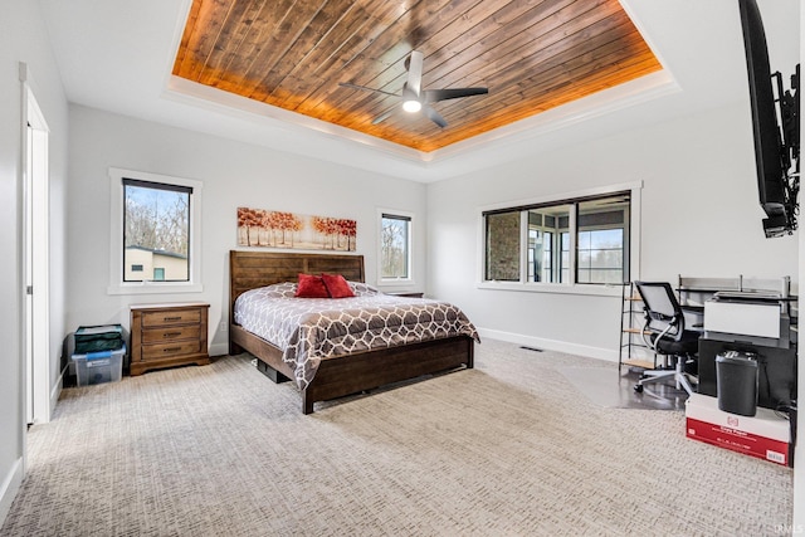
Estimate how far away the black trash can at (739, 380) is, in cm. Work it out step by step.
Edge pixels: (737, 351), (737, 415)
Physical size ≈ 38.9 cm
Size in pixels = 415 − 351 = 64 px
Focal length ≈ 360 px
Distance = focal length × physical size ÷ size in pixels = 360 × 38.9 ÷ 64 = 218.8 cm
